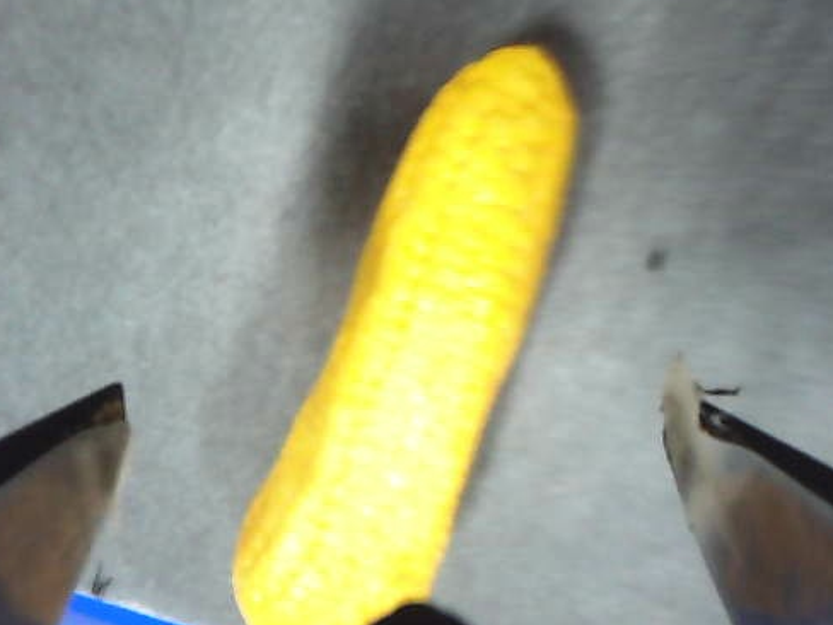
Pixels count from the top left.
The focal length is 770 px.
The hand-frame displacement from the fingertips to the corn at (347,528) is 1 cm to the left, 3 cm down and 1 cm forward.
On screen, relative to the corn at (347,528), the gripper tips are higher.
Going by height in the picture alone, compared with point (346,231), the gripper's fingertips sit lower.
